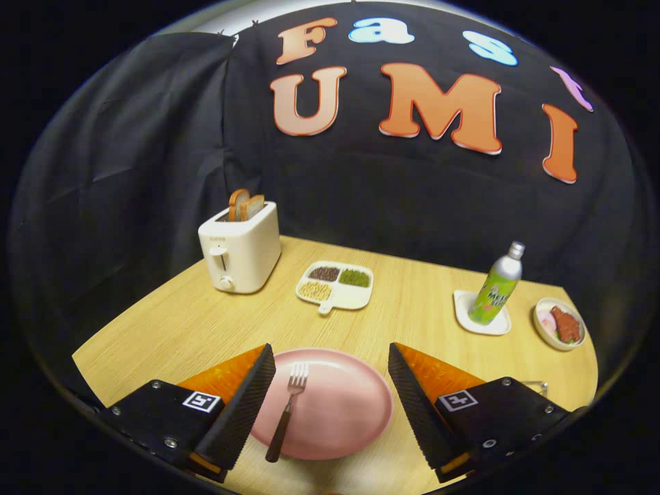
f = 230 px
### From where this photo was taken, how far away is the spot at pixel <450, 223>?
The camera is 632 mm from the spot at pixel <450, 223>.

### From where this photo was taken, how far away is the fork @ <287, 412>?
The camera is 216 mm from the fork @ <287, 412>.

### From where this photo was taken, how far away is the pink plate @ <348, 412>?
The camera is 221 mm from the pink plate @ <348, 412>.

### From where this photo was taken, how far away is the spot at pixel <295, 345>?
The camera is 353 mm from the spot at pixel <295, 345>.

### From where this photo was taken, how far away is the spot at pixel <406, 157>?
The camera is 604 mm from the spot at pixel <406, 157>.

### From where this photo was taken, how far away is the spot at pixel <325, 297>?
The camera is 464 mm from the spot at pixel <325, 297>.

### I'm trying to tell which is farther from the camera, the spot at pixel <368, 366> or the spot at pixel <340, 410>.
the spot at pixel <368, 366>

